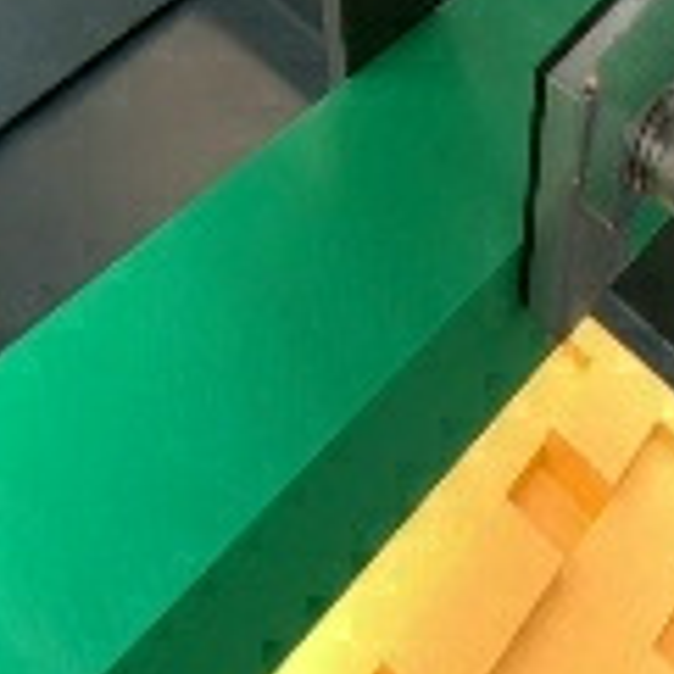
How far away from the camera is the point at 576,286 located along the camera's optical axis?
0.122 m

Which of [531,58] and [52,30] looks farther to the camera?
[52,30]

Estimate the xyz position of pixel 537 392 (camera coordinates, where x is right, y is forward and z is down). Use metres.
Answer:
(0.087, 0.370, 0.018)

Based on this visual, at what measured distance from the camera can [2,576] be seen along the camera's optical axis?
0.100m

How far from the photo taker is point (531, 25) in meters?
0.147

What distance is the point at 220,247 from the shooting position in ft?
0.405

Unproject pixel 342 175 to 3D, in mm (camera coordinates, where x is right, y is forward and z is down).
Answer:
(1, 131, -18)

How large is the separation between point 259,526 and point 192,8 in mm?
500

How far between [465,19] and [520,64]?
0.013m

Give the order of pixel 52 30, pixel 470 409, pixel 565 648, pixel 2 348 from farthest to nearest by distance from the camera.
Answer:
pixel 52 30 > pixel 2 348 > pixel 565 648 > pixel 470 409

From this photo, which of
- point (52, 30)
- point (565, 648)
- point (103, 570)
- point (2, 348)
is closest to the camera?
point (103, 570)

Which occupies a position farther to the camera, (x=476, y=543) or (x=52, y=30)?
(x=52, y=30)

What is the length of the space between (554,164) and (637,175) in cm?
1.1

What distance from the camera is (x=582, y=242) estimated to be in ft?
0.384

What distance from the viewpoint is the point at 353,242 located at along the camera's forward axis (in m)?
0.124

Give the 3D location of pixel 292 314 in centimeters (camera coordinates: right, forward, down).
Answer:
(-0.6, 11.8, -0.2)

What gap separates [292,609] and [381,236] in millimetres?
41

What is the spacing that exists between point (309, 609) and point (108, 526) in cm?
3.4

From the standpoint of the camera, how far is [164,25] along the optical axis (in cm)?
56.0

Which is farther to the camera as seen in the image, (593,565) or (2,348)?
(2,348)

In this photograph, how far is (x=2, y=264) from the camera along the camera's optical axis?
47.6cm

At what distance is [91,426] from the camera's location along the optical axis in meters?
0.109
